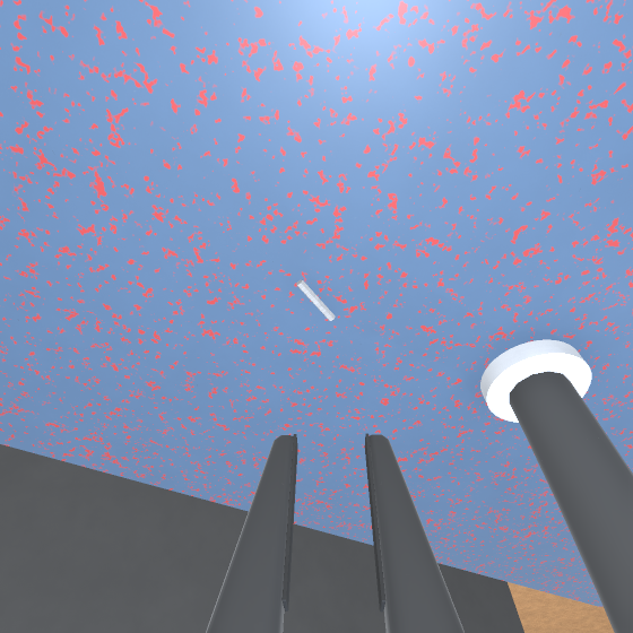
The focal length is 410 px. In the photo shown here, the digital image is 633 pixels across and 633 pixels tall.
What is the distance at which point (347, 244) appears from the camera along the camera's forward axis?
297mm

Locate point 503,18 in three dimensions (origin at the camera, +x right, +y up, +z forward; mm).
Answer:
(99, 158, 218)

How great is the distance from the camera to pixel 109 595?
1.768 feet

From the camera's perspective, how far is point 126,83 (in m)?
0.233

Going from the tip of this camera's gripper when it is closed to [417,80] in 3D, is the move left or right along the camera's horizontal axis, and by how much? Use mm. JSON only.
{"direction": "right", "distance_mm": 53}

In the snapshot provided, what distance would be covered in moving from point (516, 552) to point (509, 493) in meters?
0.172

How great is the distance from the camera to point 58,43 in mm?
221

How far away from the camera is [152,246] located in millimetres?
295

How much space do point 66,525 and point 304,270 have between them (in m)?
0.533

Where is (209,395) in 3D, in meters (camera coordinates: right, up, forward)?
(-0.101, -0.074, 0.390)

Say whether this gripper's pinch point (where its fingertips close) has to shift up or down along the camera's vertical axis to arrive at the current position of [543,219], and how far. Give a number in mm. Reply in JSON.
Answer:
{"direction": "up", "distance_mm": 104}

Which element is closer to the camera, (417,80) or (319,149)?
(417,80)

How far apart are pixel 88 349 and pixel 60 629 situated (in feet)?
1.275

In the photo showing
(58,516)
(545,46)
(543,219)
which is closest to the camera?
(545,46)

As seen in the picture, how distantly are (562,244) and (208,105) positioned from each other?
259 mm

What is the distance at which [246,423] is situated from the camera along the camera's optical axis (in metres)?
0.416

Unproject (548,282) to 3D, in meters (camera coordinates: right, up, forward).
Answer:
(0.180, 0.027, 0.319)

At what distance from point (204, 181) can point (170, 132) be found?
3.4cm

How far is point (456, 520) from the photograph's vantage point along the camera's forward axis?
0.545m

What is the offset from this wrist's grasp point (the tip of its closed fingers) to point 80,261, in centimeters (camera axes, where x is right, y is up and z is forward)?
(-17.7, 7.6, 18.1)

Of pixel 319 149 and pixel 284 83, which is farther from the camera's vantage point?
pixel 319 149

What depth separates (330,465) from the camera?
1.519 ft

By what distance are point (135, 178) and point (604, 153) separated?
11.80 inches

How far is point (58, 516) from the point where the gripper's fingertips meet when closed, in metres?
0.626

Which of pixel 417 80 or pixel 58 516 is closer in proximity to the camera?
pixel 417 80

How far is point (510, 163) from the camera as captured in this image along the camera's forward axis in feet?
0.864

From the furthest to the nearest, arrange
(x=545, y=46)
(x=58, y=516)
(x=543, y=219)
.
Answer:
(x=58, y=516) → (x=543, y=219) → (x=545, y=46)
